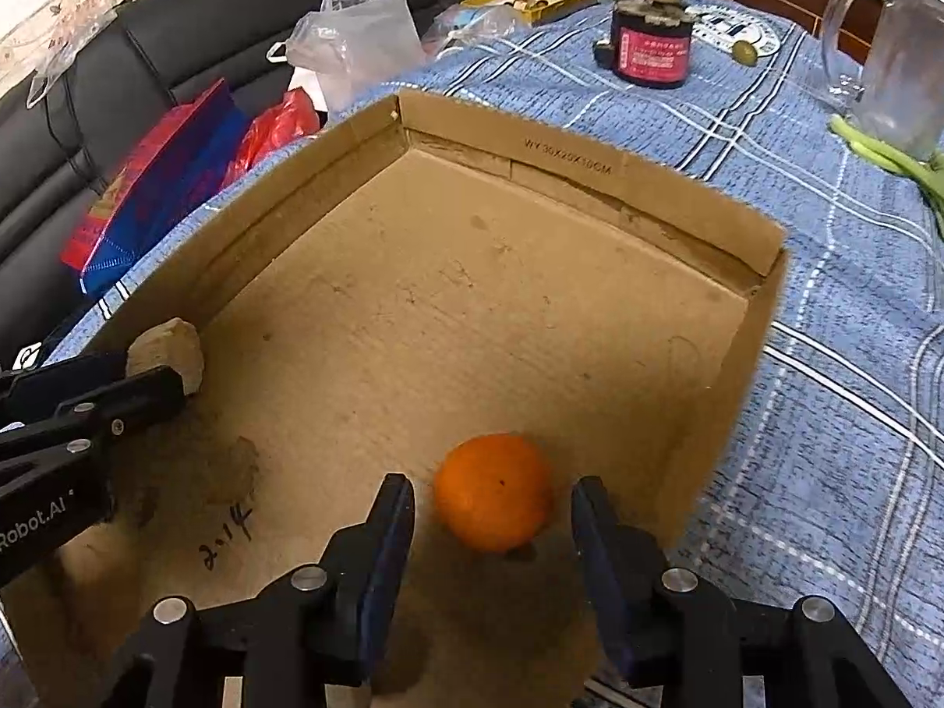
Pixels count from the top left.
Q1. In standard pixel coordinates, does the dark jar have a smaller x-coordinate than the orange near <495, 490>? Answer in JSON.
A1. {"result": "no"}

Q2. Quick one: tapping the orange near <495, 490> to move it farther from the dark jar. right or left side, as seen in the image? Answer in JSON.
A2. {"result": "right"}

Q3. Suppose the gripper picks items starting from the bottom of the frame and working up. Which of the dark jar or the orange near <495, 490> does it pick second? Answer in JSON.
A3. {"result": "the dark jar"}

